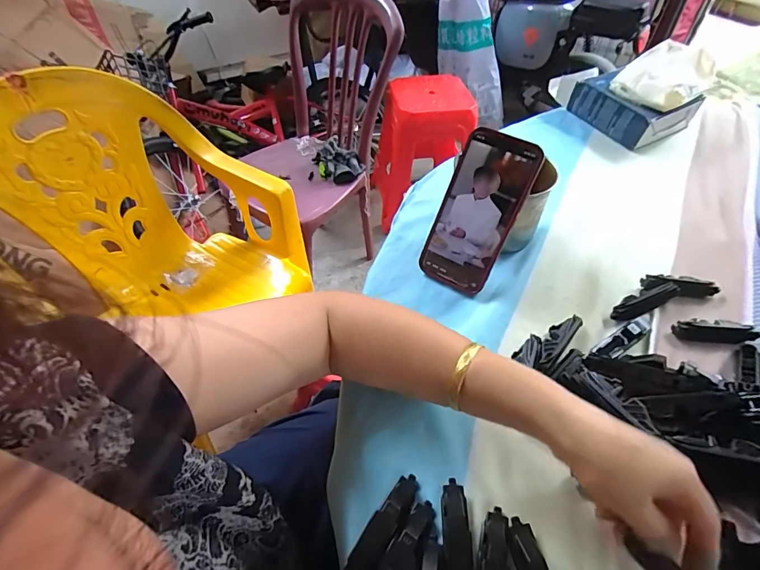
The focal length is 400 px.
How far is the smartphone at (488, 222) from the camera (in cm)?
41.4
